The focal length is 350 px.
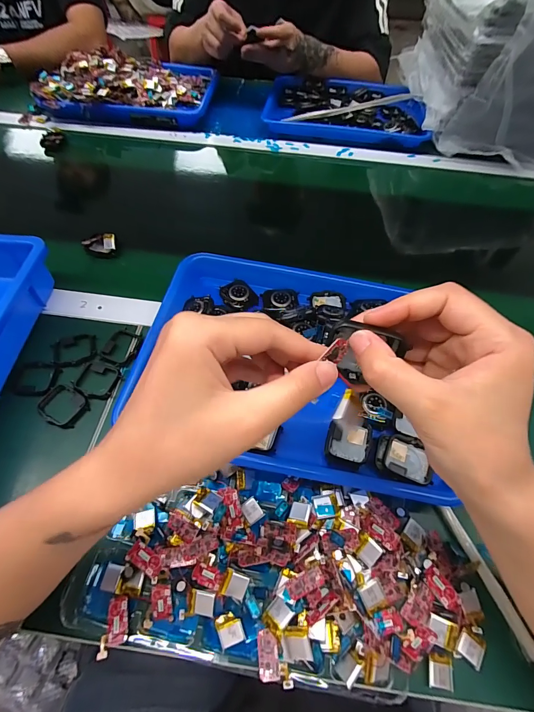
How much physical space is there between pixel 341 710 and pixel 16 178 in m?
1.60

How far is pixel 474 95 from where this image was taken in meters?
0.57

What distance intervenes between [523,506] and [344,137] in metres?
0.70

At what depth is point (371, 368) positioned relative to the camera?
17.1cm

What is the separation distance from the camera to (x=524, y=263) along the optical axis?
5.044 ft

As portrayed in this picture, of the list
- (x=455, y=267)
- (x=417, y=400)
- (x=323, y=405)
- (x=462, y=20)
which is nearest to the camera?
(x=417, y=400)

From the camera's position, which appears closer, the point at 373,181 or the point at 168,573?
the point at 168,573

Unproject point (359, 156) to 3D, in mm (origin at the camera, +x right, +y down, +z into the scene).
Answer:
(174, -373, 647)

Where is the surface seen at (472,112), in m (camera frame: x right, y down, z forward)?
(0.349, -0.414, 0.588)

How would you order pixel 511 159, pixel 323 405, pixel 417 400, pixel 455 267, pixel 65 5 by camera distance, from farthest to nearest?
pixel 455 267, pixel 65 5, pixel 511 159, pixel 323 405, pixel 417 400

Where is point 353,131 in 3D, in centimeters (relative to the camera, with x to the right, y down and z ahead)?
(16.5, -42.8, 65.9)

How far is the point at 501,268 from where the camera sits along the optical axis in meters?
1.67

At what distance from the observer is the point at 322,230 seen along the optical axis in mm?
1123

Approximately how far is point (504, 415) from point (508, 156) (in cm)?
67.0

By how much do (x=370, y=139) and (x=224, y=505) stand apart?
2.268 feet

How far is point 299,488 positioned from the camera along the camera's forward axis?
317 millimetres

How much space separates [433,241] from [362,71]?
16.07 inches

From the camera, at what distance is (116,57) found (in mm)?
703

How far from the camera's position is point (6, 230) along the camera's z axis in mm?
1312

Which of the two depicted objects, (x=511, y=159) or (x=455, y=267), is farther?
(x=455, y=267)

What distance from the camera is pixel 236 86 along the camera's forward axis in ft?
2.57

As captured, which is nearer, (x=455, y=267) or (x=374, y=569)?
(x=374, y=569)

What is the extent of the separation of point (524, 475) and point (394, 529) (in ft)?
0.48
